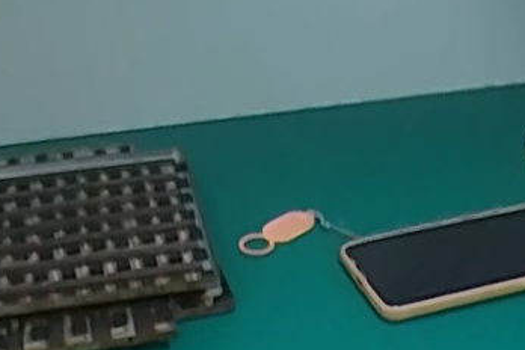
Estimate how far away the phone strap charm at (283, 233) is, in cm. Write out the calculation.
Edges: (240, 252), (316, 211)
Actual size ≈ 5.7 cm
Size in the image = sqrt((316 - 240)^2 + (252 - 211)^2) = 86 px
Focal length ≈ 880 px
Depth = focal length * actual size / size in the image = 880 * 5.7 / 86 = 58.3 cm
